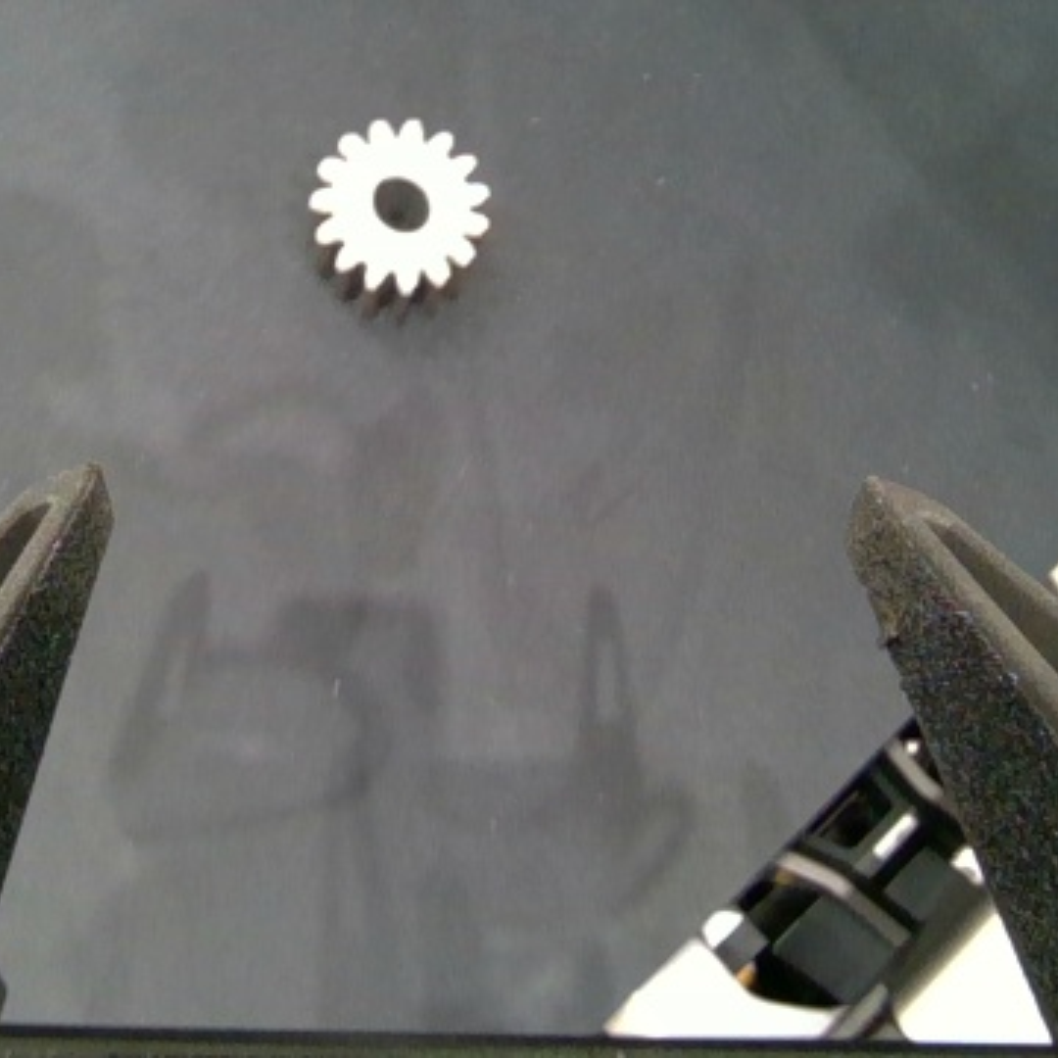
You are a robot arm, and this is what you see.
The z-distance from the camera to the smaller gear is 9 inches.
